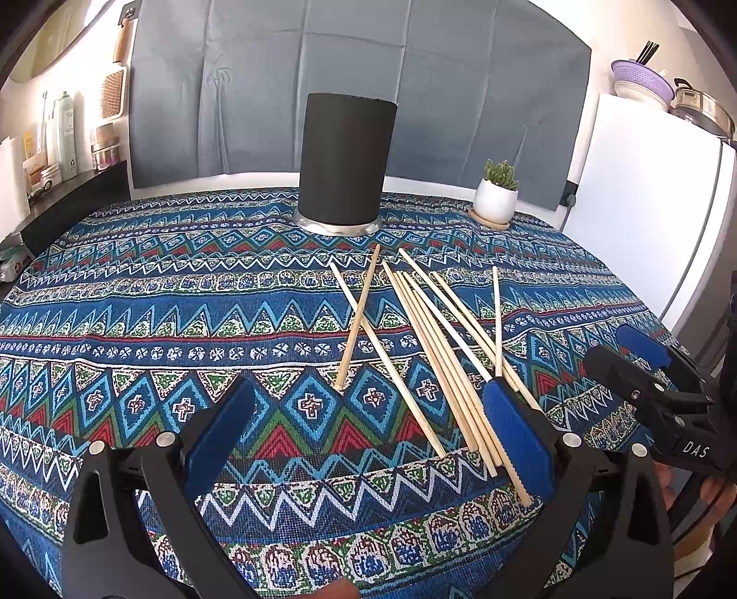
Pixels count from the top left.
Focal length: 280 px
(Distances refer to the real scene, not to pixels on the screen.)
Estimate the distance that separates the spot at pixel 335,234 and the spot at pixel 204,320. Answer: approx. 7.2 inches
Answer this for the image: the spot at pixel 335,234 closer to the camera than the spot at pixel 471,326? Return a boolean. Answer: false
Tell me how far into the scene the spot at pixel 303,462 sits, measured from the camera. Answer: approx. 4.8 inches
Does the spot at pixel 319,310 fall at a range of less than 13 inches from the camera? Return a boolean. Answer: true
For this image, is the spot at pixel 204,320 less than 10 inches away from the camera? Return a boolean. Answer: true
